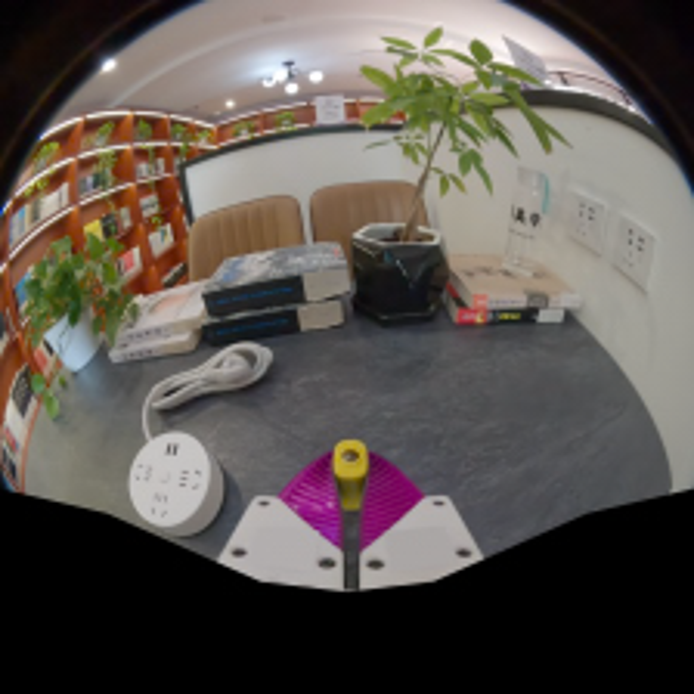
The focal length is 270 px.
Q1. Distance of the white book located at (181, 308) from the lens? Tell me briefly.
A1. It's 382mm away.

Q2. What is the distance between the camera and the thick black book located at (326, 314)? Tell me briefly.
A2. Roughly 366mm from the viewpoint.

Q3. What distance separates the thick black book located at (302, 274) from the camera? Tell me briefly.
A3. About 333mm from the camera.

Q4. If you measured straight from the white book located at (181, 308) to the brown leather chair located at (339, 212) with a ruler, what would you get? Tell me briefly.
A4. About 636mm apart.

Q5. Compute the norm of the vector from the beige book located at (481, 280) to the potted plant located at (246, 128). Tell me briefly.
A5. ~4780mm

